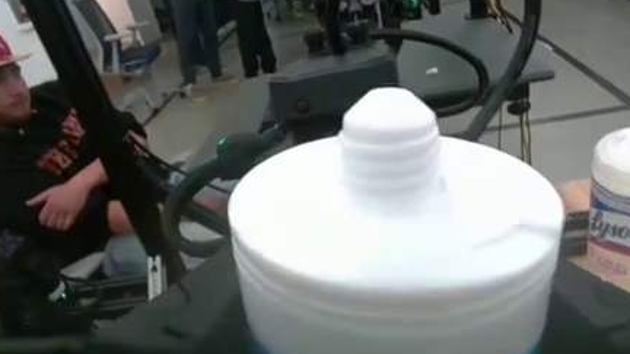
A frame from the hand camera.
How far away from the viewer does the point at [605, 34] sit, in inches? Estimated at 142 inches.
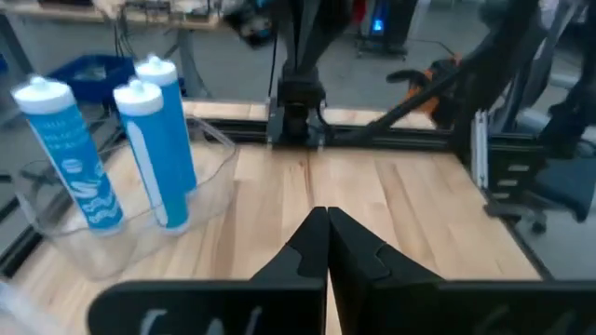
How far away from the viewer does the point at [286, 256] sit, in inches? Estimated at 3 inches.
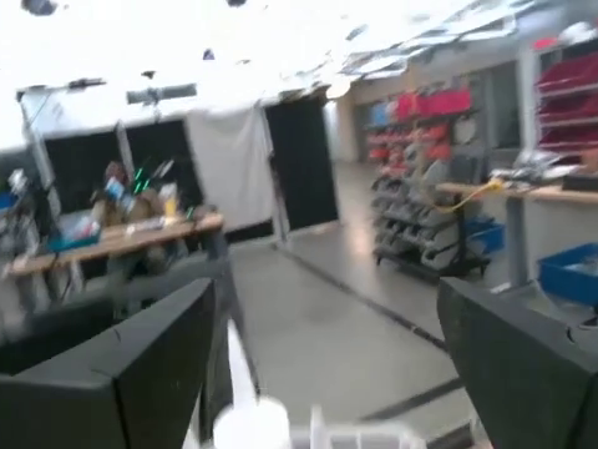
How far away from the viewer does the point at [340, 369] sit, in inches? Estimated at 85 inches.
